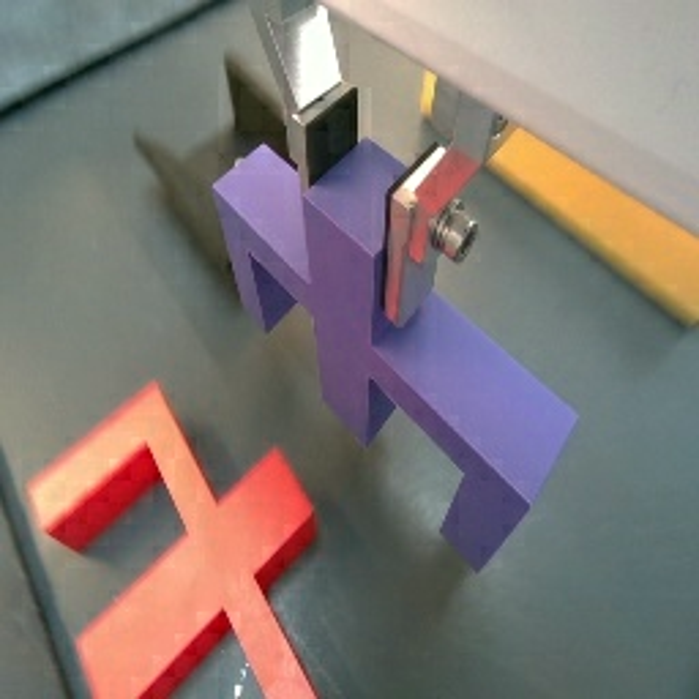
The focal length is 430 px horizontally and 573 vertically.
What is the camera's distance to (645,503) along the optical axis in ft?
0.737

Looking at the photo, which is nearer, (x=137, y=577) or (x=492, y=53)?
(x=492, y=53)

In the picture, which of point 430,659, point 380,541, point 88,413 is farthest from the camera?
point 88,413

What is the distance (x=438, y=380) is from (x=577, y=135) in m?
0.088

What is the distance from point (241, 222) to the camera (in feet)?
0.607

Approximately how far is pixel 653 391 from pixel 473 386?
179 millimetres

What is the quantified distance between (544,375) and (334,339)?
0.496ft

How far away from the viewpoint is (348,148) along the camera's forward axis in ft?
0.465

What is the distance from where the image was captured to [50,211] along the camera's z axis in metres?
0.319

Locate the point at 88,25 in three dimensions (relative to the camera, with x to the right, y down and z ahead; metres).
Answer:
(-0.231, -0.222, 0.385)

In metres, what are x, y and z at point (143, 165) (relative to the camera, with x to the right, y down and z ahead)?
(-0.159, -0.111, 0.339)

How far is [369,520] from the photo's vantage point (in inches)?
8.78

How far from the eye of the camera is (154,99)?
37.6 centimetres

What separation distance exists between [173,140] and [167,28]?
138 millimetres

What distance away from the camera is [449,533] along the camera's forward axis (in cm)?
19.3

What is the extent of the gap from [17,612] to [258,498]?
0.386ft

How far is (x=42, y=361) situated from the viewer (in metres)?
0.264

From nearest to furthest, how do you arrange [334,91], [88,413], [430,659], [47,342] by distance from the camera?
[334,91], [430,659], [88,413], [47,342]

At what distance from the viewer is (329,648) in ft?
0.652

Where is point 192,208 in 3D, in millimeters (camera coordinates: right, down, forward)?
(-94, -66, 267)

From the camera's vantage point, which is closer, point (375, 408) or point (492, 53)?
point (492, 53)

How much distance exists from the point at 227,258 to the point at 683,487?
269 millimetres

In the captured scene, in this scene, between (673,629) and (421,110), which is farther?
(421,110)
